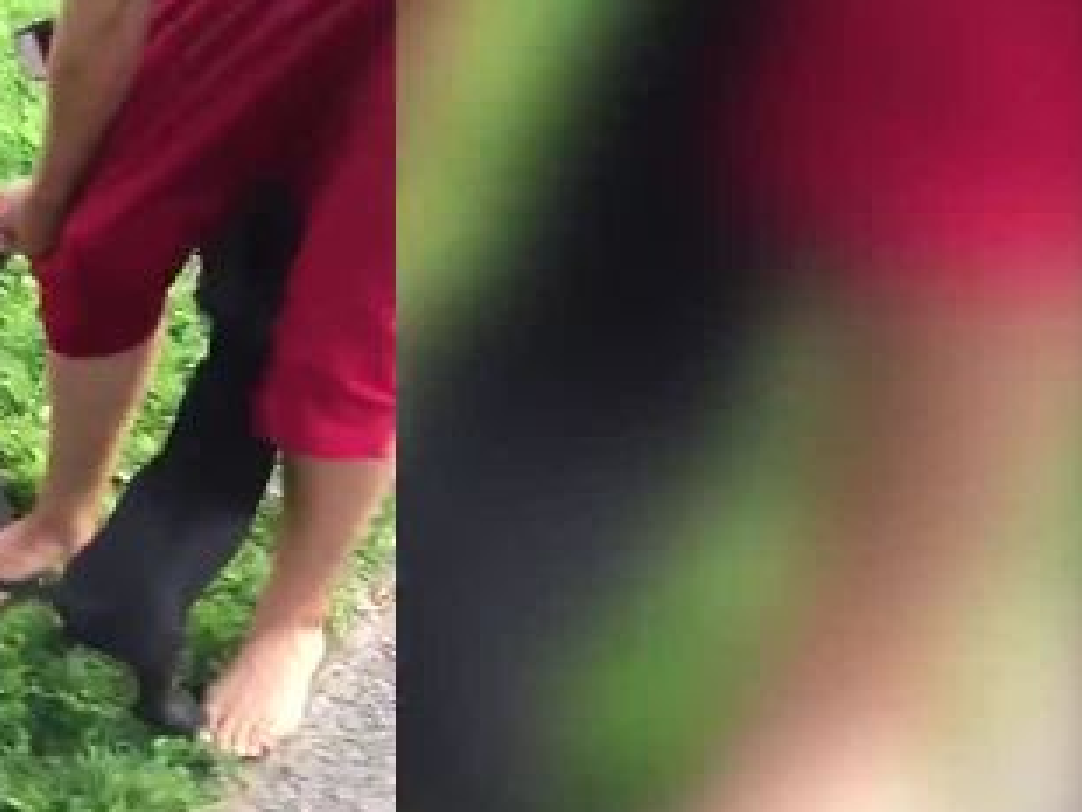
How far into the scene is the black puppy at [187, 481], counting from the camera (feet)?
~13.6 ft.

